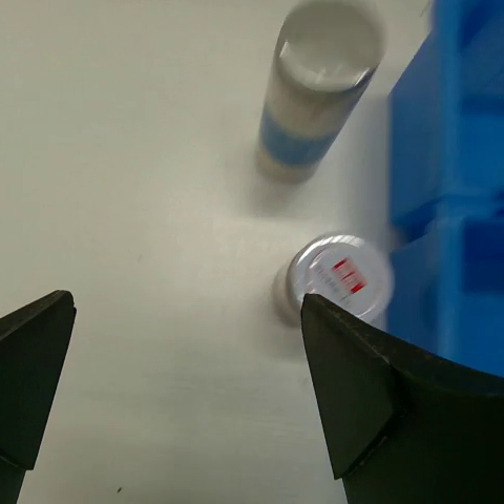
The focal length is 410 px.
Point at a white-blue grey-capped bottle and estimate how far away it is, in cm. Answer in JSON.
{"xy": [317, 88], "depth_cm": 22.5}
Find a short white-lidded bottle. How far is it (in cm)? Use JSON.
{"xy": [338, 278], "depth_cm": 25.9}
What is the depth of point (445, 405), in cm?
6.2
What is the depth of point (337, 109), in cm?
24.1
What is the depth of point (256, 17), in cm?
40.3
